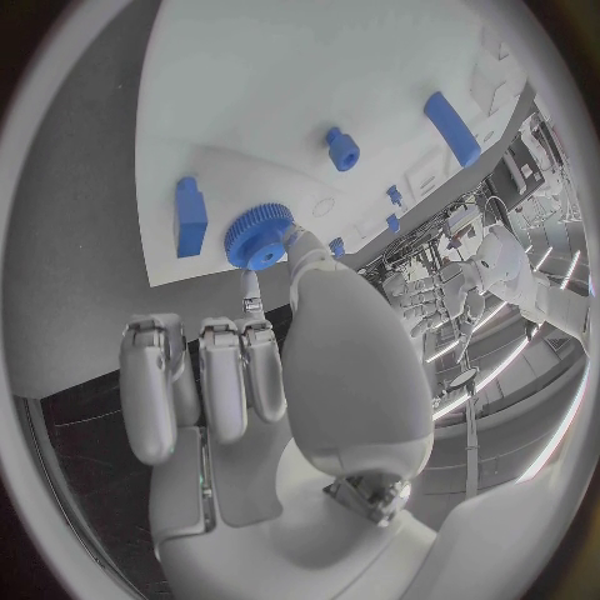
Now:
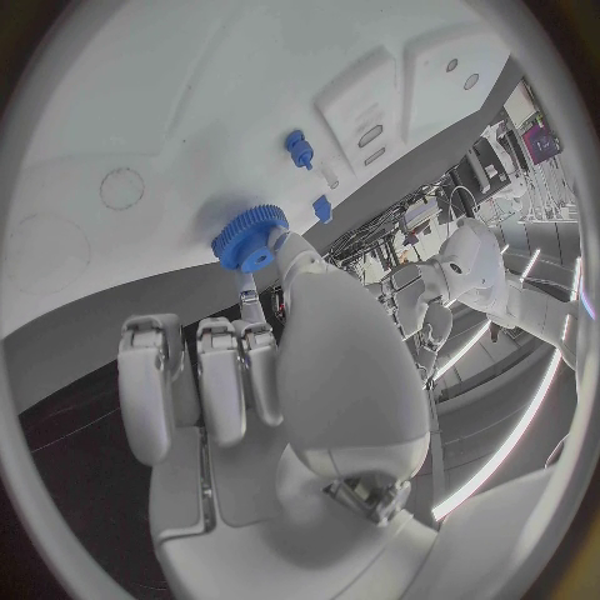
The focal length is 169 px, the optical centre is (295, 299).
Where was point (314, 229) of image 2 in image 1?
[379, 235]
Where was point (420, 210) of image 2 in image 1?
[462, 215]
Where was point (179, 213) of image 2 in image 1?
[330, 222]
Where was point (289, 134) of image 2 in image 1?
[389, 186]
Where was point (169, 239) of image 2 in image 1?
[316, 236]
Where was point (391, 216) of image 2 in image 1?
[436, 222]
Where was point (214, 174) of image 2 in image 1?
[354, 204]
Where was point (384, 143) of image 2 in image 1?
[433, 182]
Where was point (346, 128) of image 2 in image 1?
[416, 181]
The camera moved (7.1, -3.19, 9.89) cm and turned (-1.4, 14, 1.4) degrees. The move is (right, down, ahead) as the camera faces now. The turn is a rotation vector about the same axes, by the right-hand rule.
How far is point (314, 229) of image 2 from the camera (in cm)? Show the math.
In image 1: (379, 235)
Lens distortion: too large to triangulate
Depth ≈ 30.5 cm
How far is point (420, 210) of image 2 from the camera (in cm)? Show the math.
In image 1: (462, 215)
Lens distortion: too large to triangulate
Depth ≈ 65.1 cm
